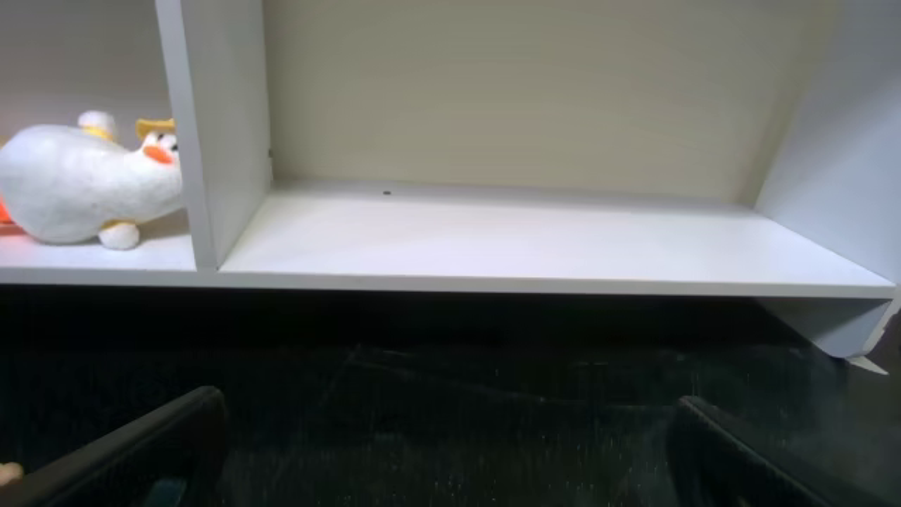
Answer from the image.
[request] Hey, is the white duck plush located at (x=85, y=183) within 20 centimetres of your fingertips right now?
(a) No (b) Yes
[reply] a
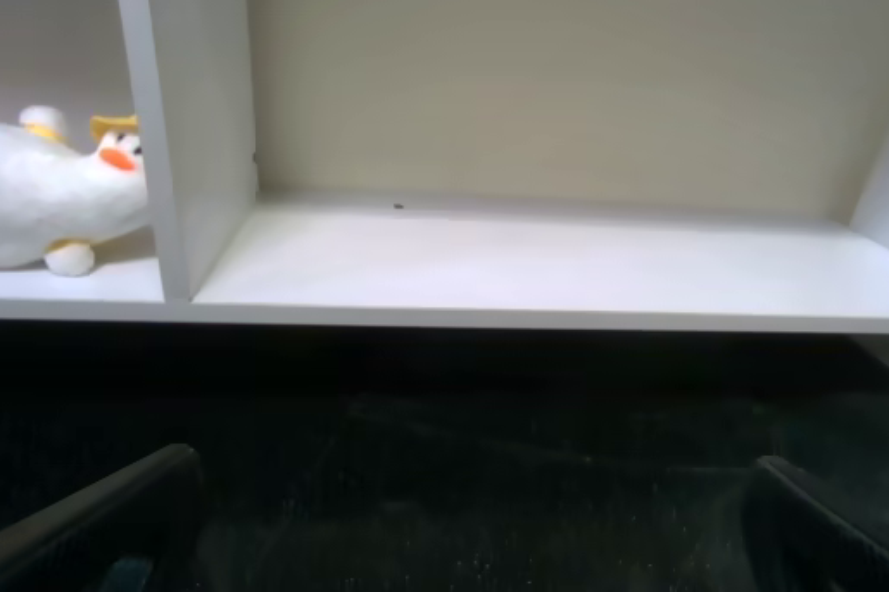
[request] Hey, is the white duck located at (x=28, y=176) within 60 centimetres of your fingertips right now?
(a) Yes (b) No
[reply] a
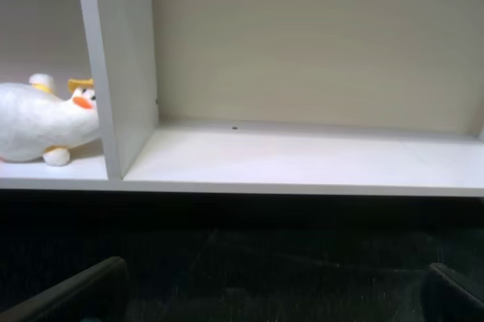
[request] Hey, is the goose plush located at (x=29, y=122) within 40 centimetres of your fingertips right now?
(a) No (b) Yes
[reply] b
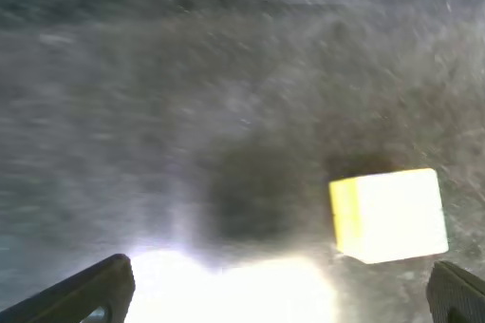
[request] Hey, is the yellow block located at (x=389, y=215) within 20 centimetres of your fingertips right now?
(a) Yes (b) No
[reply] a
